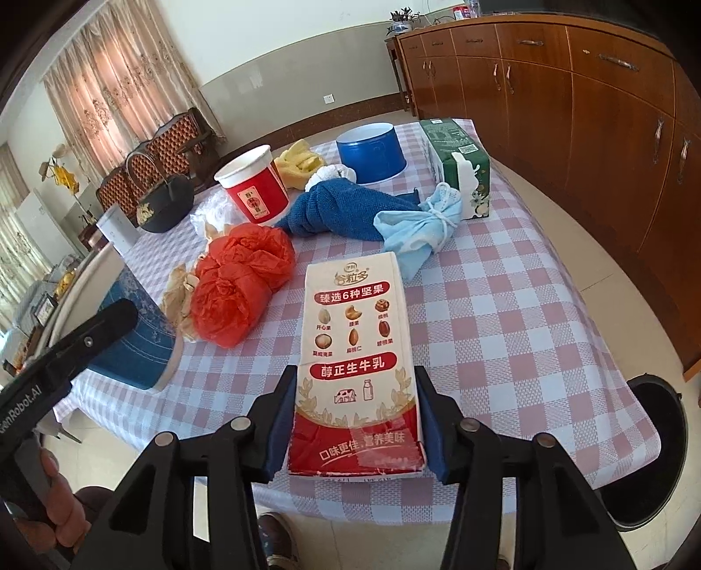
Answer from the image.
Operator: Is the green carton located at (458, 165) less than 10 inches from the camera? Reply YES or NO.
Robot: YES
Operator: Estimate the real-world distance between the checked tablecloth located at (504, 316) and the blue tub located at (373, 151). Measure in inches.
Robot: The real-world distance between the checked tablecloth located at (504, 316) and the blue tub located at (373, 151) is approximately 8.4 inches.
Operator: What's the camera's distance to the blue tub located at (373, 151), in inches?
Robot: By my estimate, the blue tub located at (373, 151) is 10.0 inches from the camera.
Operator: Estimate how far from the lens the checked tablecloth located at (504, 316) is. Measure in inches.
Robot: The estimated depth of the checked tablecloth located at (504, 316) from the camera is 5.5 inches.
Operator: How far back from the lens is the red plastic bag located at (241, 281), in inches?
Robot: Along the camera's viewing axis, the red plastic bag located at (241, 281) is 7.0 inches out.
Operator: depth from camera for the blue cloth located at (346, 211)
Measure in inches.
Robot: The distance between the lens and the blue cloth located at (346, 211) is 7.8 inches.
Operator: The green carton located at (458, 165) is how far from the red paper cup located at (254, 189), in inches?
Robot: Taking depth into account, the red paper cup located at (254, 189) and the green carton located at (458, 165) are 7.7 inches apart.
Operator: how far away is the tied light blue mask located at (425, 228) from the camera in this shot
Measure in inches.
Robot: The photo places the tied light blue mask located at (425, 228) at a depth of 6.4 inches.
